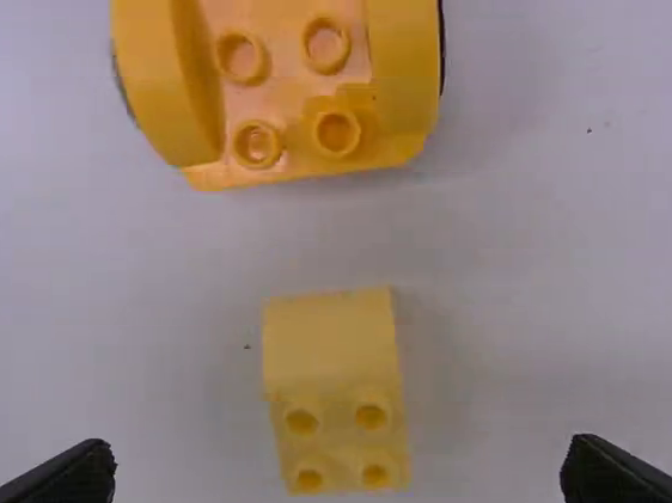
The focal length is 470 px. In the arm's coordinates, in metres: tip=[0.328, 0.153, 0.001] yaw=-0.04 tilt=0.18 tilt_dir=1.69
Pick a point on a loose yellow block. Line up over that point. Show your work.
Loose yellow block: at (334, 387)
Going straight down, the gripper lands at: (344, 421)
Gap right in the image ≈ -0.002 m
Gap up in the image ≈ 0.009 m
Image right, in the arm's axes = (cos(yaw), sin(yaw)) = (cos(-0.04), sin(-0.04)) = (0.999, -0.040)
Image up, in the arm's axes = (-sin(yaw), cos(yaw)) = (0.040, 0.999)
Move = gap right * image right + gap up * image up = -0.002 * (0.999, -0.040) + 0.009 * (0.040, 0.999) = (-0.002, 0.009) m
New position = tip + move = (0.328, 0.153) + (-0.002, 0.009) = (0.326, 0.162) m
Length of the move = sqrt((-0.002)^2 + 0.009^2) = 0.009 m
Lined up already (within 0.02 m)? 0.009 < 0.02, so yes
